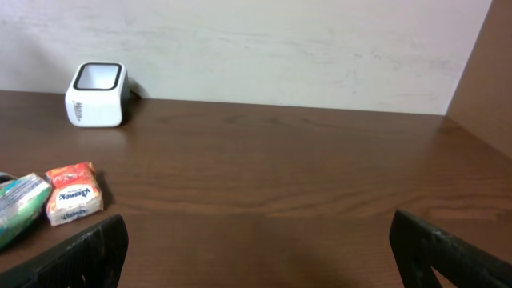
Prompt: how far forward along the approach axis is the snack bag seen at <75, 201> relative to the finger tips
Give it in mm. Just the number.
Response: 155

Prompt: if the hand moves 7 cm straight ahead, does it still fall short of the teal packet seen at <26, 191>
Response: Yes

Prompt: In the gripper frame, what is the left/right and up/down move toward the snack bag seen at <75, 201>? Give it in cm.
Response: left 19.4, down 10.2

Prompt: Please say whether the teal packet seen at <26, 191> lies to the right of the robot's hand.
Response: No

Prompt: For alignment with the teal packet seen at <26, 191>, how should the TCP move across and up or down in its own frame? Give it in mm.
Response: left 230, down 81

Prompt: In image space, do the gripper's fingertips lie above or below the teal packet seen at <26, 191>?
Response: Below

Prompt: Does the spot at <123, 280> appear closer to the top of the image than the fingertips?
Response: No

